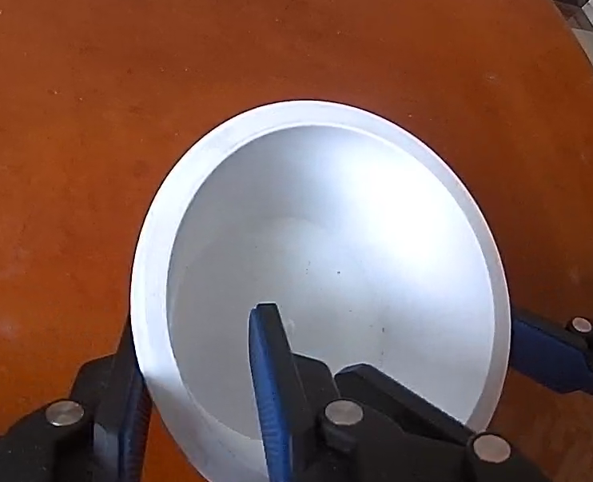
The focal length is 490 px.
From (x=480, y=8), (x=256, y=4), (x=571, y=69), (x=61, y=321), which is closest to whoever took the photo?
(x=61, y=321)

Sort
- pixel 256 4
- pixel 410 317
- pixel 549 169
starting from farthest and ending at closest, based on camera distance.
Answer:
pixel 549 169, pixel 256 4, pixel 410 317

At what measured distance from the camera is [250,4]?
0.214m

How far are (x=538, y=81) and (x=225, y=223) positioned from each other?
0.894ft

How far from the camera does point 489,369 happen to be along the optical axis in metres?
0.130

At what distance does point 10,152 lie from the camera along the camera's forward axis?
145 millimetres

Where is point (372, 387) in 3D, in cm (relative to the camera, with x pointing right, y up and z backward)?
(1.9, -3.5, -11.2)

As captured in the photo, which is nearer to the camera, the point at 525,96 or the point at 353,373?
the point at 353,373

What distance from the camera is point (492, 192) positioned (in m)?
0.240

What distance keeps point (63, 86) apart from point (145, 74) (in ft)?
0.108

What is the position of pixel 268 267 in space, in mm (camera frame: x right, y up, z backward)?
(-9, -9, -161)

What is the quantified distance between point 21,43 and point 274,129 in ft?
0.379

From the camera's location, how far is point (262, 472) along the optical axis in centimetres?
9.6

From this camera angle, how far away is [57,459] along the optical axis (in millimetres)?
68

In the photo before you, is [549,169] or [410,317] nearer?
[410,317]

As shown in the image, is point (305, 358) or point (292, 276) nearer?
point (305, 358)

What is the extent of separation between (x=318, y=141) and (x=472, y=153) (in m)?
0.137

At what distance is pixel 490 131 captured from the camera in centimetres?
25.8

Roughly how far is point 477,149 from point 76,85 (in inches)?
7.78

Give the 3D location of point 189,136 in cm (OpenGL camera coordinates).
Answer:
(-3.9, 3.9, -17.6)

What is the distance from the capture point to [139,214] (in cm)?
15.9

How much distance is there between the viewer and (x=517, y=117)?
27.6cm

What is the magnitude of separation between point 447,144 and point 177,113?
0.444 ft
